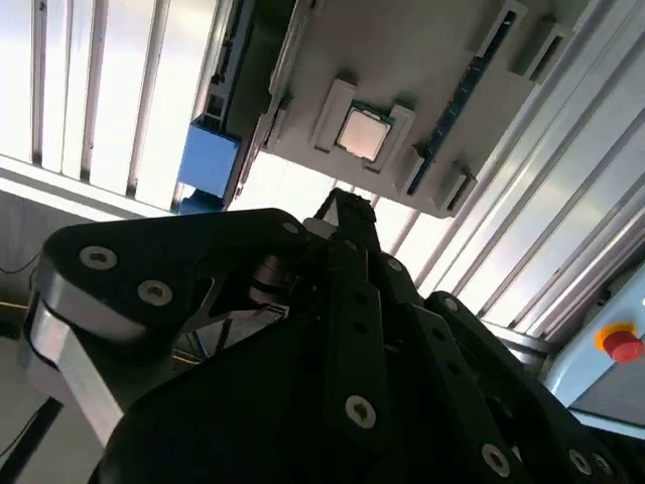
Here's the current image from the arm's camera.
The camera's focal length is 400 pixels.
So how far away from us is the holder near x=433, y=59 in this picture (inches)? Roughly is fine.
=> 11 in.
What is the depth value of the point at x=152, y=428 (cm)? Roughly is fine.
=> 5 cm.
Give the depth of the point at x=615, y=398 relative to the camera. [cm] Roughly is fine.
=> 43 cm.
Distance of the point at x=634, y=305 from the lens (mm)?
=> 355 mm.
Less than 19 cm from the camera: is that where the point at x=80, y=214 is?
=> No.
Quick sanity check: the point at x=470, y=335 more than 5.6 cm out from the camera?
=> Yes.
